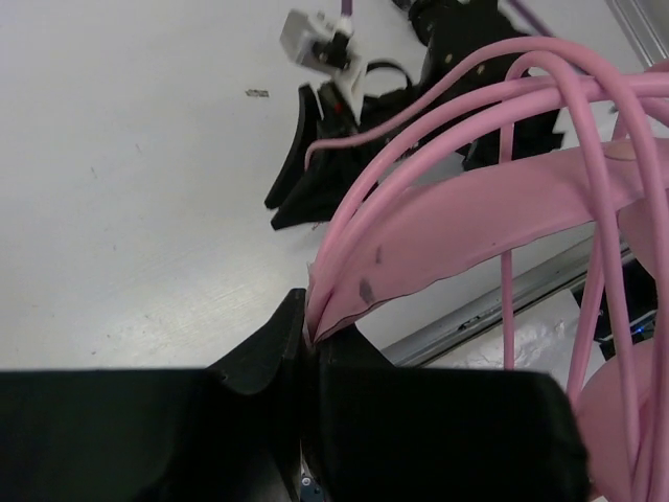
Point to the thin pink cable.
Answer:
(441,110)

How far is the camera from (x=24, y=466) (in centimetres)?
3.0

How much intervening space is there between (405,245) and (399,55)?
0.564m

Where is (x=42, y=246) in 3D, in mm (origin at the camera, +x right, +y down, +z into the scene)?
(-367, -11, 511)

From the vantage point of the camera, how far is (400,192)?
11.0 cm

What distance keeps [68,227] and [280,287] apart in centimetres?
27.9

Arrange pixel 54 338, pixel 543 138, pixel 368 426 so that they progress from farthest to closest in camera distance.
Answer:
pixel 54 338 > pixel 543 138 > pixel 368 426

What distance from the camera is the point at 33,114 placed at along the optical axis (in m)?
0.529

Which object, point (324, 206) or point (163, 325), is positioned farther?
point (163, 325)

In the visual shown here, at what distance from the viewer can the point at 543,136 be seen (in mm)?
313

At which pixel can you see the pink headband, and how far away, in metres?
[502,220], 0.101 metres

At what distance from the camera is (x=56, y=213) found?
517mm

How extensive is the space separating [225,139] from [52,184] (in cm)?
22.6

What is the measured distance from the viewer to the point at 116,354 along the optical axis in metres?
0.504

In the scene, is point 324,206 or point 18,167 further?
point 18,167

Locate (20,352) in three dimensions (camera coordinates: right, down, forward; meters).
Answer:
(-0.382, 0.119, 0.493)

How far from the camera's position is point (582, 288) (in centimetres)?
56.2

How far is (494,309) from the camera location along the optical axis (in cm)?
55.4

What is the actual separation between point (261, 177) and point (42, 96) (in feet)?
1.003
